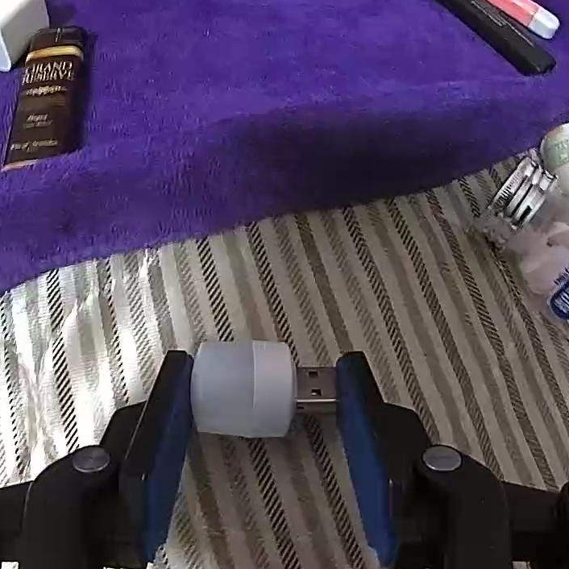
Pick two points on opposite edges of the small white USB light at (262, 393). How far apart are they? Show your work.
Actual size ~ 2.3 cm
Endpoints: (260, 439), (265, 340)
Size in the image = sqrt((265 - 260)**2 + (439 - 340)**2) = 99 px
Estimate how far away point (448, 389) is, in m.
0.131
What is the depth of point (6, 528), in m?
0.064
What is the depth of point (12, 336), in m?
0.128
